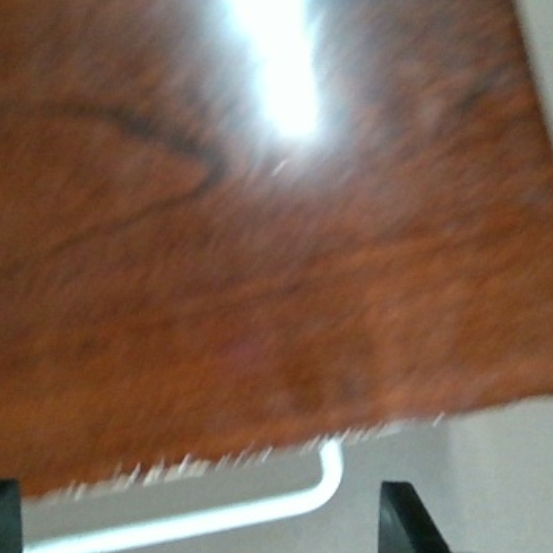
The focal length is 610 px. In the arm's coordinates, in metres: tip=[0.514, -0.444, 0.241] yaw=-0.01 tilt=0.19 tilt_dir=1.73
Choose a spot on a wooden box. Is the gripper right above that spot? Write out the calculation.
Wooden box: pixel (141, 181)
Spot straight below the gripper: (211, 480)
Offset right in the image ≈ -0.023 m
Offset up in the image ≈ 0.101 m
Image right, in the arm's axes = (cos(yaw), sin(yaw)) = (cos(-0.01), sin(-0.01)) = (1.000, -0.010)
Image up, in the arm's axes = (-sin(yaw), cos(yaw)) = (0.010, 1.000)
Move = offset right * image right + offset up * image up = -0.023 * (1.000, -0.010) + 0.101 * (0.010, 1.000) = (-0.022, 0.101) m
New position = tip + move = (0.514, -0.444) + (-0.022, 0.101) = (0.492, -0.343) m
Distance to move = sqrt((-0.022)^2 + 0.101^2) = 0.103 m
Lined up (within 0.02 m)? 0.103 >= 0.02, so no
